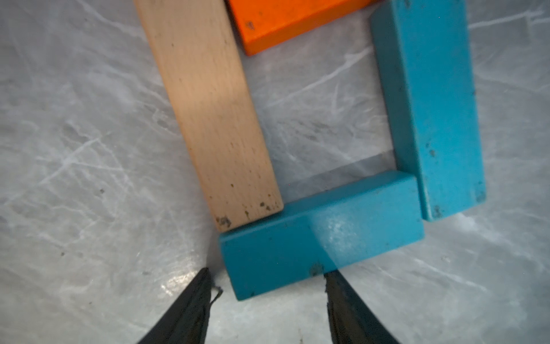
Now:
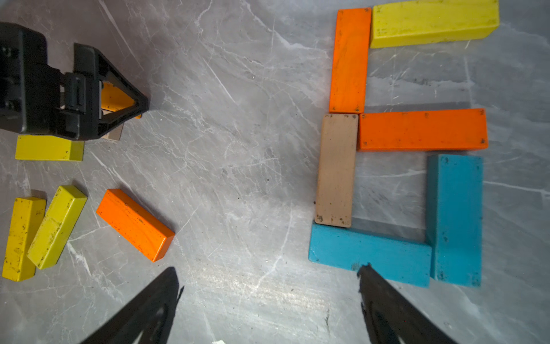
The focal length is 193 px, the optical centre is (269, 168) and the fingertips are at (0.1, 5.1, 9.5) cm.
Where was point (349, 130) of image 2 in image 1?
[205, 6]
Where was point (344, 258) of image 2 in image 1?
[293, 267]
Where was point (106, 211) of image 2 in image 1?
out of view
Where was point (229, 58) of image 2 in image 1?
out of view
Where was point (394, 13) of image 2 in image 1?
out of view
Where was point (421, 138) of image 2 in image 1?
out of view
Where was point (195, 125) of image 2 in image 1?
out of view
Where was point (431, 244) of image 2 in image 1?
[412, 171]
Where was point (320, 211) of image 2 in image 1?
[219, 210]
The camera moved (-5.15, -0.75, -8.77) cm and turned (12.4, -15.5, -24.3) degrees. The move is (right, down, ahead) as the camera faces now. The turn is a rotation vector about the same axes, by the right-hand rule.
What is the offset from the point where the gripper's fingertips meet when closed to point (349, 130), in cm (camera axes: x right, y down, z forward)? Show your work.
In image 1: (205, 6)
Lens distortion: small
Without the rotation = (205, 6) rotated by (-12.4, 15.5, 24.3) degrees = (316, 67)
Parallax in y = 67 - 130 = -63 px
Pixels from centre = 67 - 168 = -101 px
Depth = (focal length · move down - pixels from centre · move ahead) / parallax = (193 · (-0.75) - (-101) · (-8.77)) / (-63) = (-144.75 - 885.77) / (-63) = -1030.52 / (-63) = 16.4 cm
Right of the camera ≈ 6.8 cm
Down from the camera ≈ -3.0 cm
From the fingertips = (right, down, depth) - fingertips = (6.8, -3.0, 16.4) - (0.1, 5.1, 9.5) = (6.7, -8.1, 6.9) cm
Between the fingers? no
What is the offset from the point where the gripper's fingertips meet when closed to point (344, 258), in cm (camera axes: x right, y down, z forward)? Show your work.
In image 1: (293, 267)
Lens distortion: small
Without the rotation = (293, 267) rotated by (-12.4, 15.5, 24.3) degrees = (292, 346)
Parallax in y = 346 - 258 = 88 px
Pixels from centre = 346 - 168 = 178 px
Depth = (focal length · move down - pixels from centre · move ahead) / parallax = (193 · (-0.75) - 178 · (-8.77)) / 88 = (-144.75 - (-1561.06)) / 88 = 1416.31 / 88 = 16.1 cm
Right of the camera ≈ 6.3 cm
Down from the camera ≈ 7.0 cm
From the fingertips = (right, down, depth) - fingertips = (6.3, 7.0, 16.1) - (0.1, 5.1, 9.5) = (6.2, 1.9, 6.6) cm
Between the fingers? no
